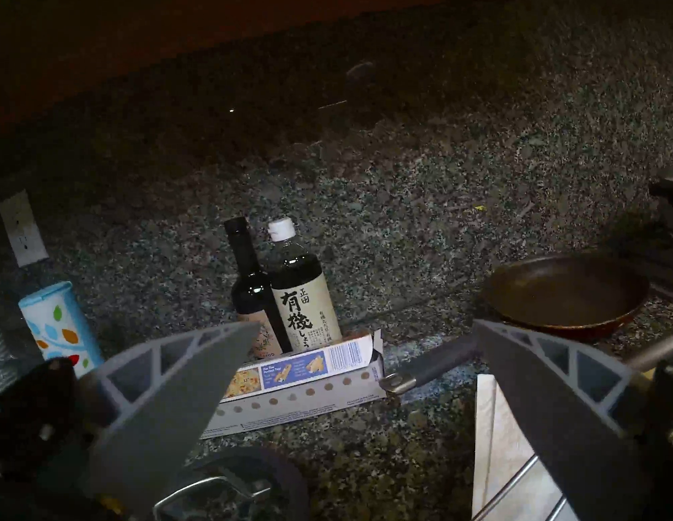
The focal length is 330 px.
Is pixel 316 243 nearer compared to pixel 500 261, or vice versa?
pixel 316 243

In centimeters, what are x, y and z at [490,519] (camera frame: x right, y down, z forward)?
(8.7, 15.3, 16.7)

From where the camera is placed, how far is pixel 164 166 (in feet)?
1.473

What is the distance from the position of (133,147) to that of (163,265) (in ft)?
0.575

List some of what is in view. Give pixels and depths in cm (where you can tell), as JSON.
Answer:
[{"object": "wire rods", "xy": [514, 480]}, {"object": "carton", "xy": [307, 373], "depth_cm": 33.9}, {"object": "frying pan", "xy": [568, 297], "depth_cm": 40.1}]

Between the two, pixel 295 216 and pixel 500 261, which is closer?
pixel 295 216

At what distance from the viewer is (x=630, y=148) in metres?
0.502

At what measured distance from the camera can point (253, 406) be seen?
35.0 cm

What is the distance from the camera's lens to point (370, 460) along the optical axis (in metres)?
0.289

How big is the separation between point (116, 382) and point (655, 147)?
2.787 feet

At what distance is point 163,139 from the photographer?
43.9cm

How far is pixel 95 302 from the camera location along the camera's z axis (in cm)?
49.2

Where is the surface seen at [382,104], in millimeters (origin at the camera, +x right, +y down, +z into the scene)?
(66, -227, 452)

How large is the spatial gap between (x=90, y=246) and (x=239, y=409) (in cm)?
34.2

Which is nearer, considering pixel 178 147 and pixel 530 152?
pixel 178 147

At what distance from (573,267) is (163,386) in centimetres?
54.4

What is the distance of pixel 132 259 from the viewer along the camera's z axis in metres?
0.480

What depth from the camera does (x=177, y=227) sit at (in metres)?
0.474
